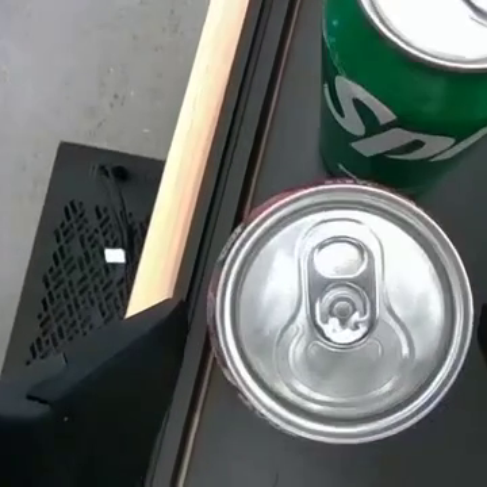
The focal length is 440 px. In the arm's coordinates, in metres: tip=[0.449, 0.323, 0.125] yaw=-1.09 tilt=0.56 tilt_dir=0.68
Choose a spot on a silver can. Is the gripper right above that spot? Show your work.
Silver can: pixel (341, 296)
Spot straight below the gripper: (336, 324)
Gap right in the picture ~ 0.002 m
Gap up in the picture ~ 0.004 m
Picture right, in the arm's axes = (cos(yaw), sin(yaw)) = (cos(-1.09), sin(-1.09)) = (0.462, -0.887)
Picture up, in the arm's axes = (-sin(yaw), cos(yaw)) = (0.887, 0.462)
Move = gap right * picture right + gap up * picture up = 0.002 * (0.462, -0.887) + 0.004 * (0.887, 0.462) = (0.004, 0.000) m
New position = tip + move = (0.449, 0.323) + (0.004, 0.000) = (0.453, 0.323) m
Length of the move = sqrt(0.004**2 + 0.000**2) = 0.004 m
Lined up (within 0.02 m)? 0.004 < 0.02, so yes
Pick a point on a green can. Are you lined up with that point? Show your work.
Green can: pixel (437, 65)
Spot straight below the gripper: (336, 324)
Gap right in the picture ~ 0.024 m
Gap up in the picture ~ 0.055 m
Picture right, in the arm's axes = (cos(yaw), sin(yaw)) = (cos(-1.09), sin(-1.09)) = (0.462, -0.887)
Picture up, in the arm's axes = (-sin(yaw), cos(yaw)) = (0.887, 0.462)
Move = gap right * picture right + gap up * picture up = 0.024 * (0.462, -0.887) + 0.055 * (0.887, 0.462) = (0.060, 0.004) m
New position = tip + move = (0.449, 0.323) + (0.060, 0.004) = (0.509, 0.327) m
Length of the move = sqrt(0.060**2 + 0.004**2) = 0.060 m
Lined up (within 0.02 m)? 0.060 >= 0.02, so no
